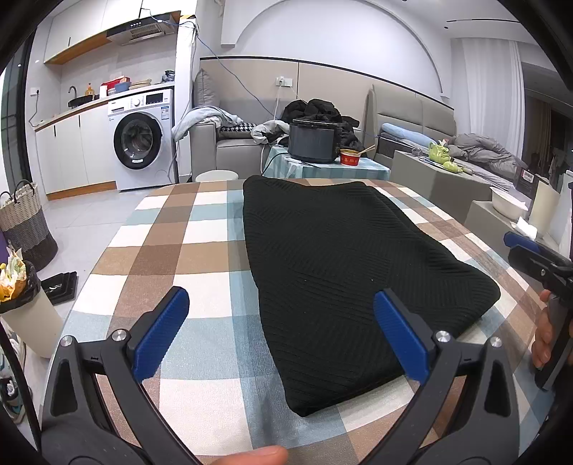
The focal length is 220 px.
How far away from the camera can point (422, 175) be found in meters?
0.781

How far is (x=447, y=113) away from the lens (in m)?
2.493

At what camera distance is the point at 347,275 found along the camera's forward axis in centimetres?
22.2

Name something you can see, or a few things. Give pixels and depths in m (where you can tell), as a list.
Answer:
- washing machine [143,143]: 1.527 m
- checked tablecloth [200,250]: 0.277 m
- black cooker [313,141]: 1.050 m
- woven basket [23,218]
- black ribbed knit garment [343,272]: 0.226 m
- red cup [348,156]: 1.102 m

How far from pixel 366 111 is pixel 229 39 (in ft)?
6.005

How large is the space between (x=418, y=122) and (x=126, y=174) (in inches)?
141.17

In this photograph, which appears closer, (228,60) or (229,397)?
(229,397)

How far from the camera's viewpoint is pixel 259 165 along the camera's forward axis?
1.604 m

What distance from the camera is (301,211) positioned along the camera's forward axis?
1.097ft

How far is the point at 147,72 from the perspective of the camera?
162.5 centimetres

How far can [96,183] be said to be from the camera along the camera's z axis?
1.575 m

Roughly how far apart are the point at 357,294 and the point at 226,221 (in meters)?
0.232

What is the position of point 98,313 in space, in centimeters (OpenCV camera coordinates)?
(-19.4, 9.5, 16.4)

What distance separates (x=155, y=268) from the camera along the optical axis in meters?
0.239

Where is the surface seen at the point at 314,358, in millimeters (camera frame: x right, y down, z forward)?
(25, 94, 134)

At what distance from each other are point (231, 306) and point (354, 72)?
9.388ft

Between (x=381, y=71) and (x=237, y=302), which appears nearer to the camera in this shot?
(x=237, y=302)

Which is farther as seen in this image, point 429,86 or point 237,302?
point 429,86
